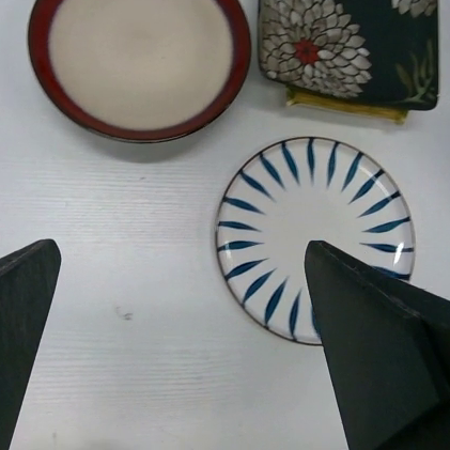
- the red-rimmed cream plate at (138,39) left/right of gripper: left
- the black floral square plate at (350,20) L-R distance from jaws: 15.9 cm to the right
- tool tip to the black floral square plate at (350,20) along axis: 32.8 cm
